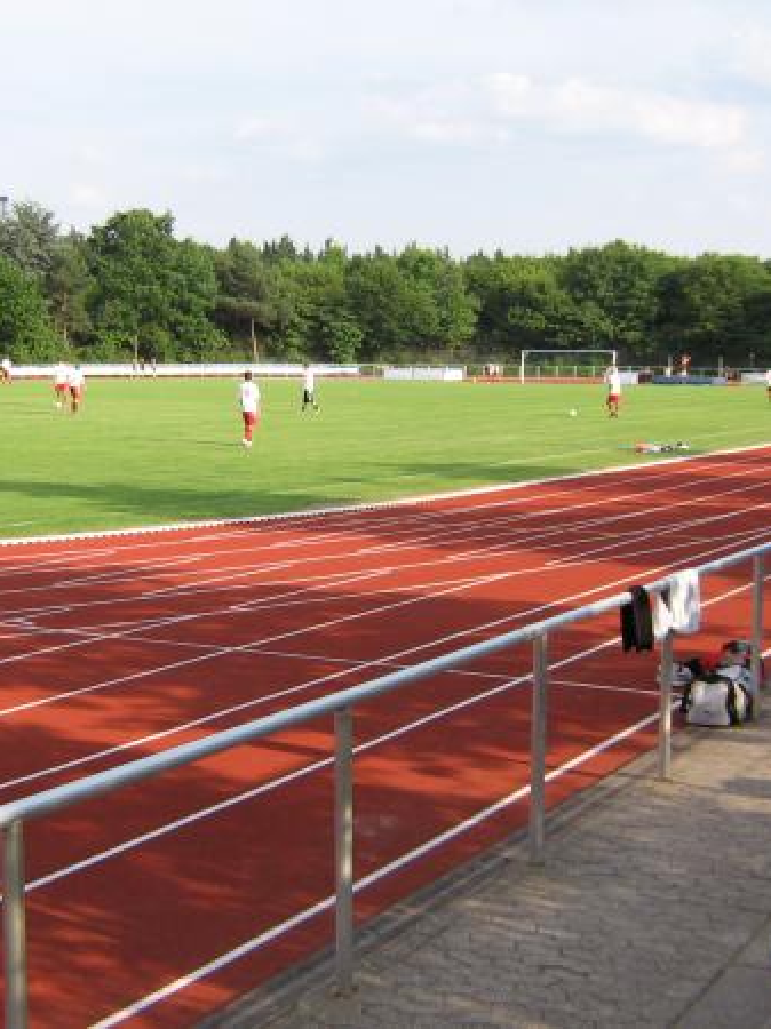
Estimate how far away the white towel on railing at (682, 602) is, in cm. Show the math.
Endpoints: (684, 570), (684, 634)
Real size: about 35.3 cm
Size in pixels = 634 - 570 = 64 px
Focal length: about 1350 px
Distance from the camera = focal length * real size / size in pixels = 1350 * 35.3 / 64 = 744.6 cm
